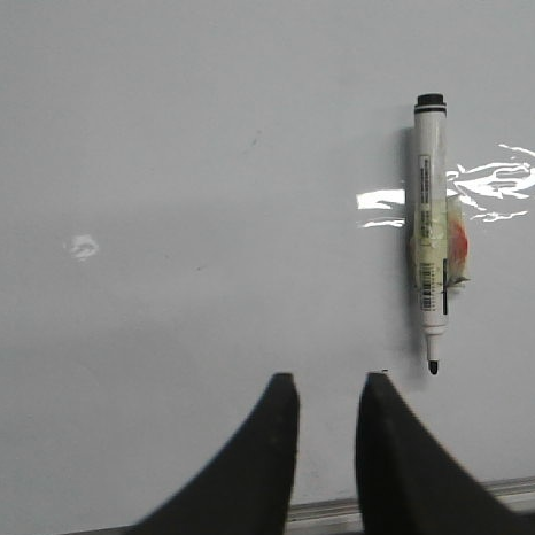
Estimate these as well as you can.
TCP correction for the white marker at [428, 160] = right by 0.05 meters / up by 0.02 meters
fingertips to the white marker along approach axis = 0.17 meters
